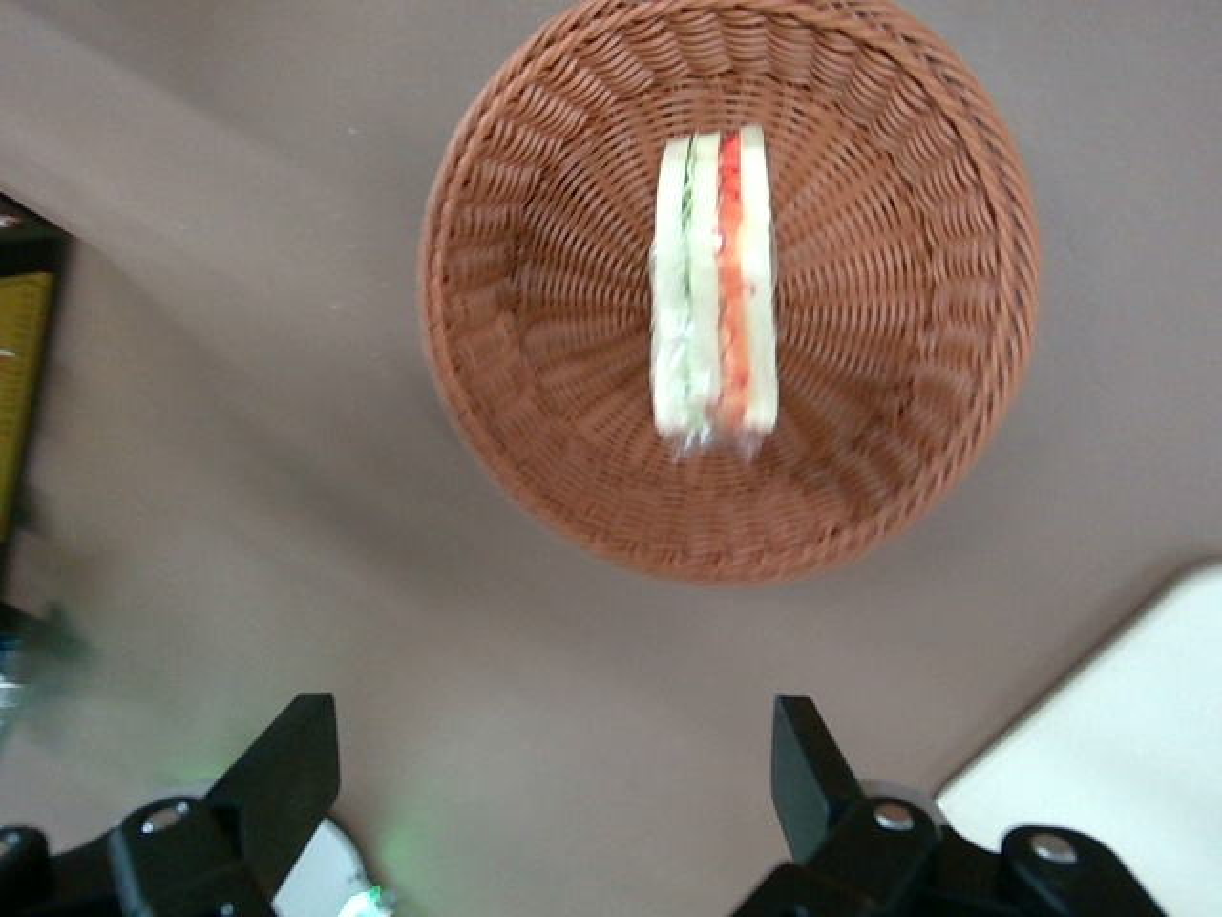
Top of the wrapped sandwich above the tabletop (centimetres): 13.4
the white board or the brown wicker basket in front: brown wicker basket
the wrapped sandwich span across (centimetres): 5.0
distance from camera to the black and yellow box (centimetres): 44.2
